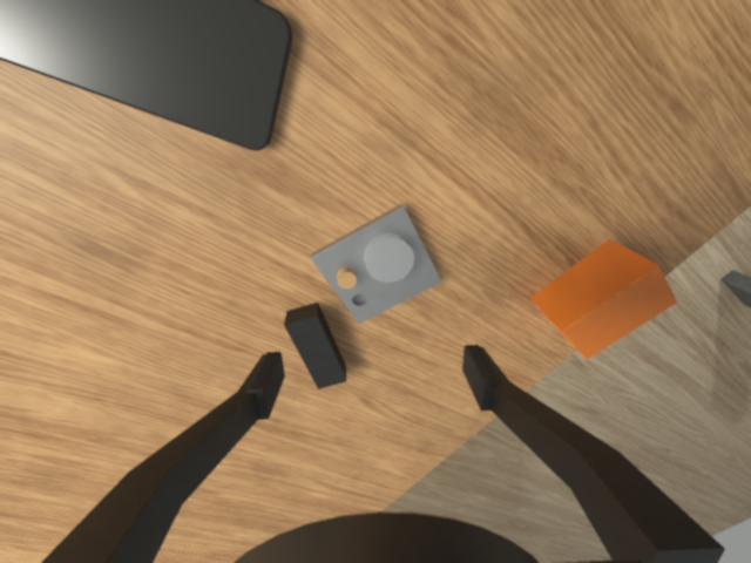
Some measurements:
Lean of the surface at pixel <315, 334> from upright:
90 deg
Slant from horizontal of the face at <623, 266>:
90 deg
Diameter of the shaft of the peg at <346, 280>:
15 mm
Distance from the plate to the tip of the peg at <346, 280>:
8 mm
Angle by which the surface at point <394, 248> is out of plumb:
90 deg
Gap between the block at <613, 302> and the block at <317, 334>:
182 mm
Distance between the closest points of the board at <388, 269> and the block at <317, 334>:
20 mm
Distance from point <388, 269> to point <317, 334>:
81 mm
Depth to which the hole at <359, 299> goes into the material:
6 mm
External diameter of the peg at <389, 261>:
37 mm
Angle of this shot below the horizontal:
59 deg
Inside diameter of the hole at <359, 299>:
12 mm
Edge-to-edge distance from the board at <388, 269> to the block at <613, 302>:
91 mm
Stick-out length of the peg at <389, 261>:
9 mm
